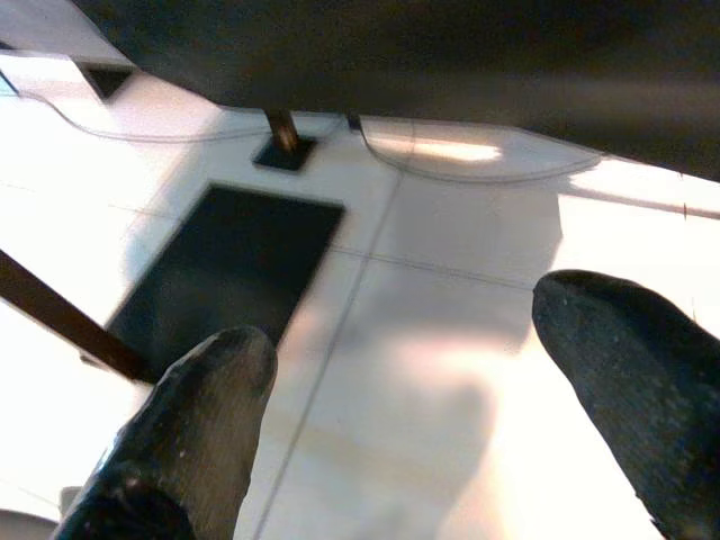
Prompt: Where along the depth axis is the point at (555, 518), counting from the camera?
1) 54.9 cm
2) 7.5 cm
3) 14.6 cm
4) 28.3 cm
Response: 1)

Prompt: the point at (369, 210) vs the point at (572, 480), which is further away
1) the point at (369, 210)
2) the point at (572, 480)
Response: 1)

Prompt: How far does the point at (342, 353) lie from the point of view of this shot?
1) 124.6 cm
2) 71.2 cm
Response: 2)

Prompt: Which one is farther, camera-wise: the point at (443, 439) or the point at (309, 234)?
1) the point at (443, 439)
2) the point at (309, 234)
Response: 2)

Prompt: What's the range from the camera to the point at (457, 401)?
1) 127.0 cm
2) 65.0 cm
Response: 2)

